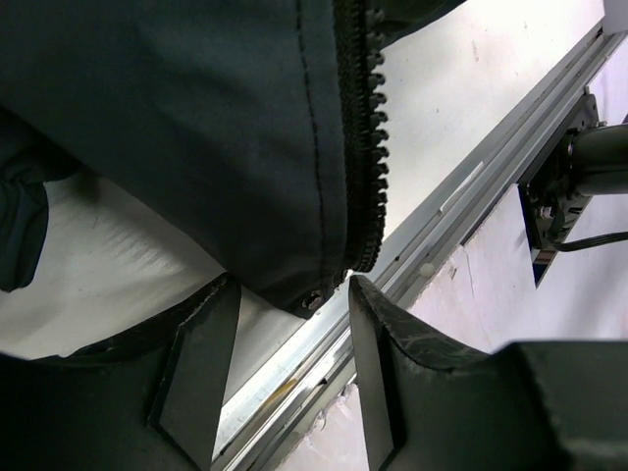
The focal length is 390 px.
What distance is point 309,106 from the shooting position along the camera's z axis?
0.219 ft

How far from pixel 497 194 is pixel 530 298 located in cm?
11.3

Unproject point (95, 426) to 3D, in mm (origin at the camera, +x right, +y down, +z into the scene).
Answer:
(-32, 28, 57)

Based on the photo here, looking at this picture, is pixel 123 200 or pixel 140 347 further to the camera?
pixel 123 200

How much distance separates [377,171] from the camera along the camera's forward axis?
0.261ft

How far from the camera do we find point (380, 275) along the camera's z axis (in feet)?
0.76

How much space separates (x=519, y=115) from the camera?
345mm

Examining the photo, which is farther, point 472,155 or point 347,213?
point 472,155

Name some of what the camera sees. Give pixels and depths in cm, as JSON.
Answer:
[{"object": "metal rail", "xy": [461, 191], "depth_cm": 28.6}, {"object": "zipper teeth", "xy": [365, 129], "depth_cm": 7.3}]

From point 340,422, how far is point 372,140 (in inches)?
6.59

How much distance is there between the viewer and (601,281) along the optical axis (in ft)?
1.57

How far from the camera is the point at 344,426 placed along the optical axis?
7.89 inches

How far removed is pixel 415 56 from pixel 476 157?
0.11 meters

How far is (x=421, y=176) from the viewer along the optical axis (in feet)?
0.78

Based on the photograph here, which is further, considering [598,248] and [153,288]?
[598,248]

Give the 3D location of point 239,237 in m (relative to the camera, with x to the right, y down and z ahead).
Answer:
(-0.018, 0.000, 0.102)

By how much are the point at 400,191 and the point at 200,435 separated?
172mm

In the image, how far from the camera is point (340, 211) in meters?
0.09
